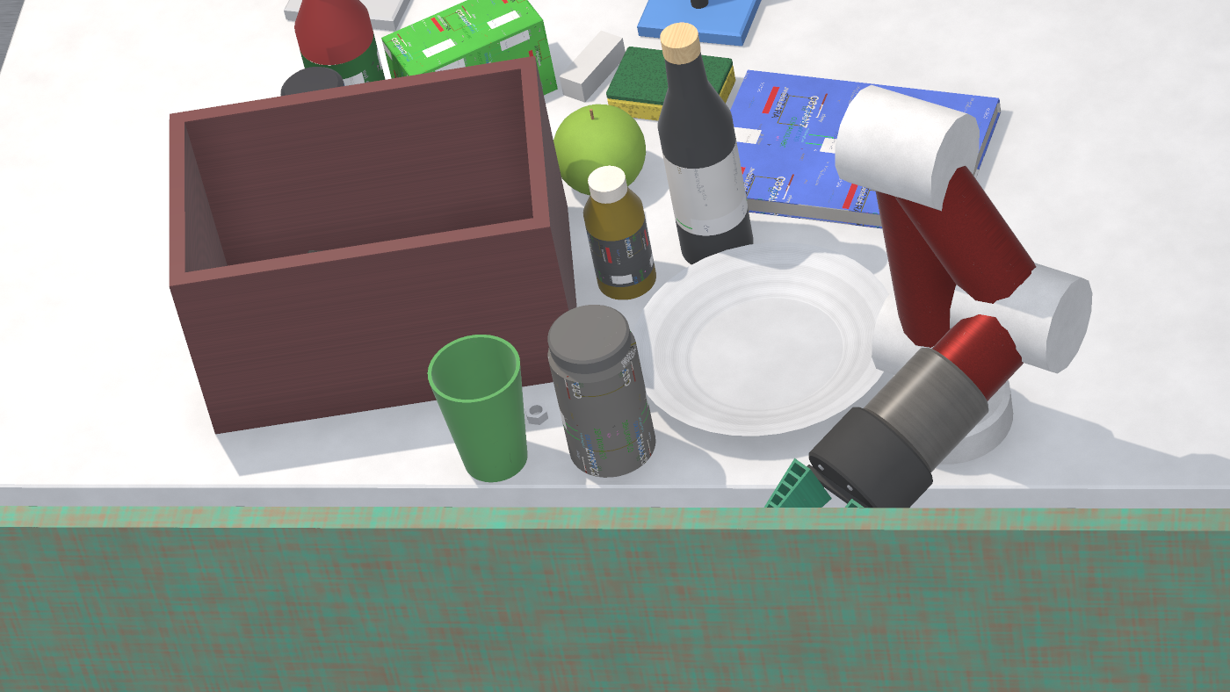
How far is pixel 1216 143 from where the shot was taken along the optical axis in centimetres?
354.5

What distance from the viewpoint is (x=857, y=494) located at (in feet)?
10.297

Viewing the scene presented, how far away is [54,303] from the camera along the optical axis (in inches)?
142.37

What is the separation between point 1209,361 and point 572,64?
644mm

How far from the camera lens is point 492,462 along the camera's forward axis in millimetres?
3380

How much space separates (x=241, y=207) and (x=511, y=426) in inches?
13.90

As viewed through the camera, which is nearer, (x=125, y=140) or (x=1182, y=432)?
(x=1182, y=432)

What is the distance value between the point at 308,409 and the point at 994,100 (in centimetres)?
62.8

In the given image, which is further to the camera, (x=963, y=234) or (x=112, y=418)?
(x=112, y=418)

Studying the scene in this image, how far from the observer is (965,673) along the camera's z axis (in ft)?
10.033

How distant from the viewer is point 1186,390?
11.024ft

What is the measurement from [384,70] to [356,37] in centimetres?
18.0

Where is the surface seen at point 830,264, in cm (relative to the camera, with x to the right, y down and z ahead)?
(17.4, -6.5, 348.7)

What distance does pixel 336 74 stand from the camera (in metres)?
3.563

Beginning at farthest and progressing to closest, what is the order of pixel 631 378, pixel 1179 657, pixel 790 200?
1. pixel 790 200
2. pixel 631 378
3. pixel 1179 657

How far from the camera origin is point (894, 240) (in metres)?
3.196

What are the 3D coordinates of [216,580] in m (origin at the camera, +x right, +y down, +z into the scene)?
(-0.285, 0.167, 3.094)
